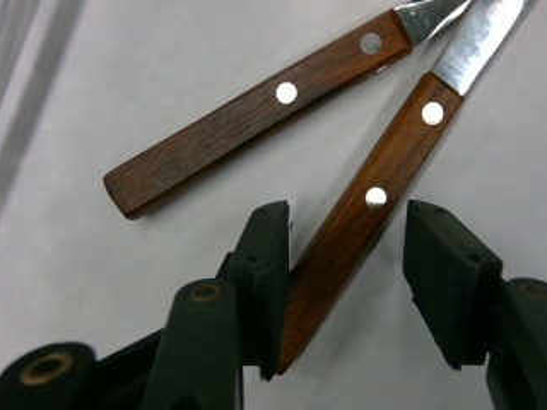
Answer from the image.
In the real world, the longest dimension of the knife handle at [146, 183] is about ten centimetres.
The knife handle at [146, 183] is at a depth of eleven centimetres.
